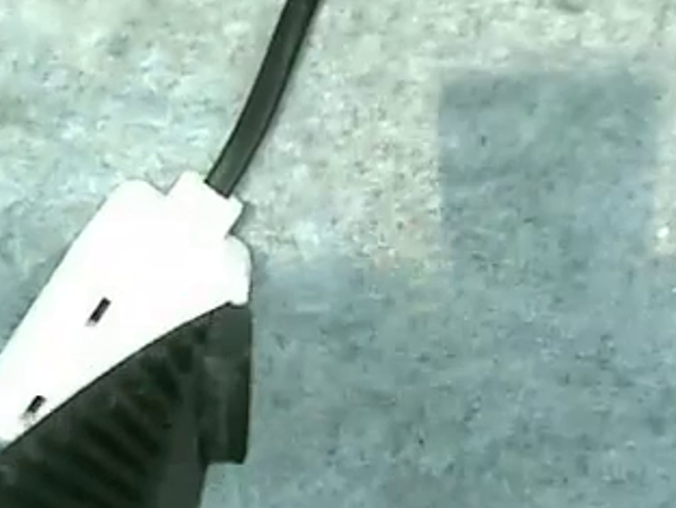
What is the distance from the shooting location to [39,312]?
18.3 centimetres

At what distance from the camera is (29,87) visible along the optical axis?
6.57 inches

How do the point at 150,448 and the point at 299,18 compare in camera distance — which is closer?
the point at 150,448

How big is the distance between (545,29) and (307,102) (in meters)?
0.04

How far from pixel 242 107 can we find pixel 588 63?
0.196 feet

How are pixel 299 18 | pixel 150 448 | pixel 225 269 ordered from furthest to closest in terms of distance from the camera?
1. pixel 225 269
2. pixel 299 18
3. pixel 150 448

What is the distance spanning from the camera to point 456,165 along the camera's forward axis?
17.4 cm

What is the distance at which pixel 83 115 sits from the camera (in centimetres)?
17.0

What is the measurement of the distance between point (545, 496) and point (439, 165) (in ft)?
0.27

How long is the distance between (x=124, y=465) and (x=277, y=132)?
85mm

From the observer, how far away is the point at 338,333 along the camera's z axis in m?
0.19

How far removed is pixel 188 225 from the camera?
177 millimetres

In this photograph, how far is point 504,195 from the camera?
0.580ft

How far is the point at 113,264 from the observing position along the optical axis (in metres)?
0.18

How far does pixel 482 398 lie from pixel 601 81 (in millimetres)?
70

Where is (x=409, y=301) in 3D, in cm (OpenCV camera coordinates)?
(1.4, 0.9, 18.9)

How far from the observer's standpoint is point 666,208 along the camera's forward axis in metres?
0.18

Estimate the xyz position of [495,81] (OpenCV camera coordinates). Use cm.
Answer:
(2.7, -3.0, 16.5)

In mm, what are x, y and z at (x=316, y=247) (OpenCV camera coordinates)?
(-4, -1, 183)

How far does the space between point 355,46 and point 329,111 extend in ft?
0.04

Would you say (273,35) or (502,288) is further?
(502,288)

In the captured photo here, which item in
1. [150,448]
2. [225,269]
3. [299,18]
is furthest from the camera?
[225,269]

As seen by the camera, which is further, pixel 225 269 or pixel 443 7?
pixel 225 269
